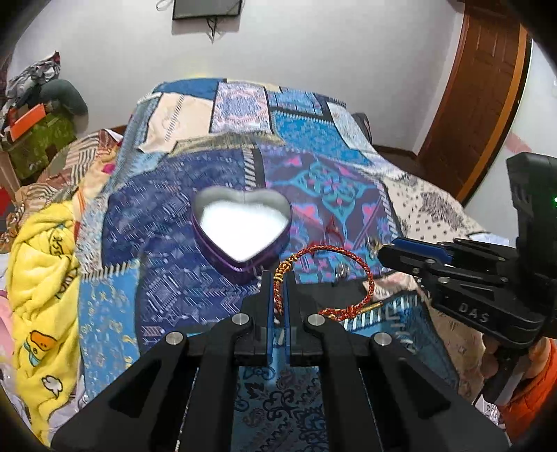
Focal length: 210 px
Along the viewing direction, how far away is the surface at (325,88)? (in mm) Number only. 1286
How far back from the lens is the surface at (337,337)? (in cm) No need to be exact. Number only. 7
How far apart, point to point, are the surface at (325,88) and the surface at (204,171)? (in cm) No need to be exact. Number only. 143
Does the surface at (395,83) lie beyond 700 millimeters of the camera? Yes.
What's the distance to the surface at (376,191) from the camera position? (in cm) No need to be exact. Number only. 30
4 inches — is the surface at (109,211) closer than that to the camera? No.
